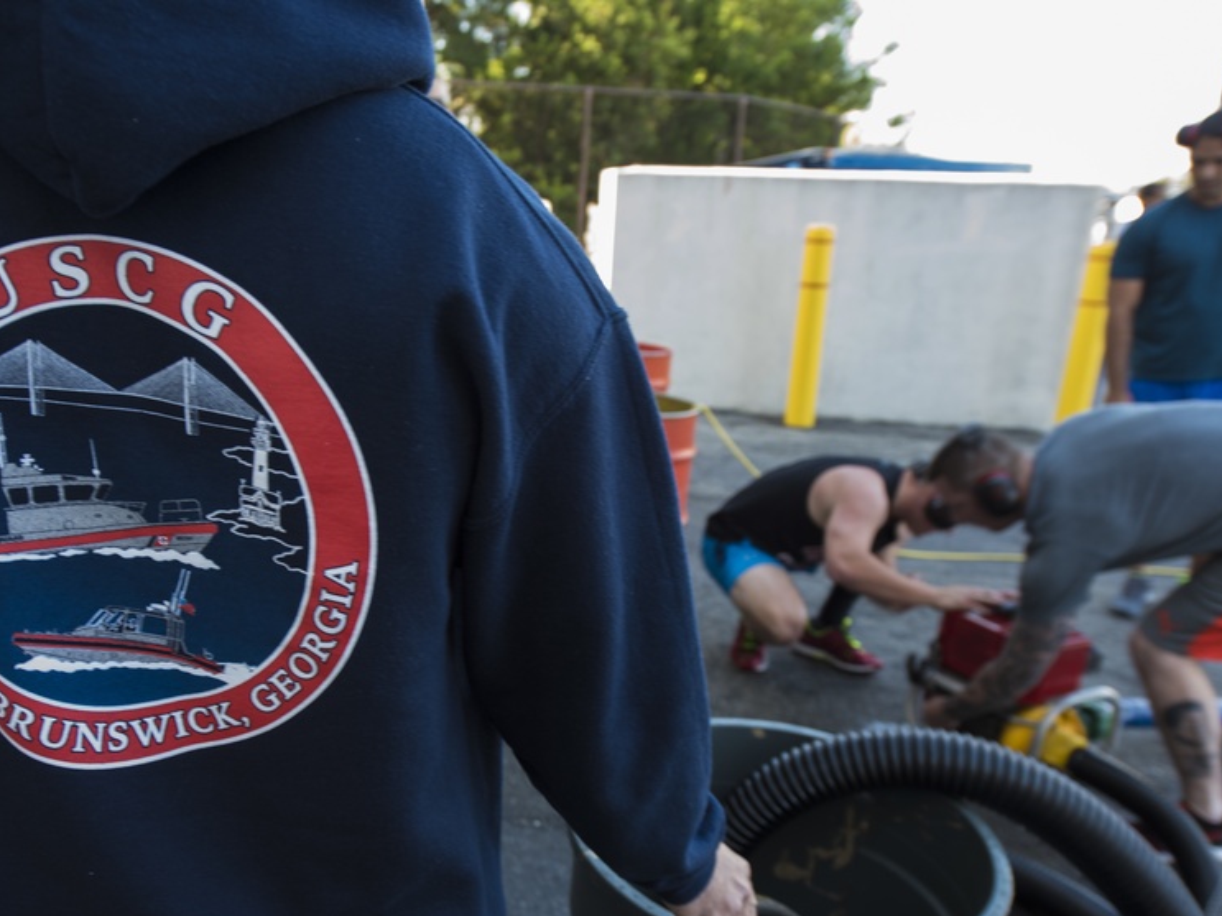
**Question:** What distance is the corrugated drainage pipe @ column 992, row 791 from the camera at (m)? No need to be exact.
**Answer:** 1.86 metres

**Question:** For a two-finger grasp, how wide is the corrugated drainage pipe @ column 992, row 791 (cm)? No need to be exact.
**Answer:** 8 centimetres

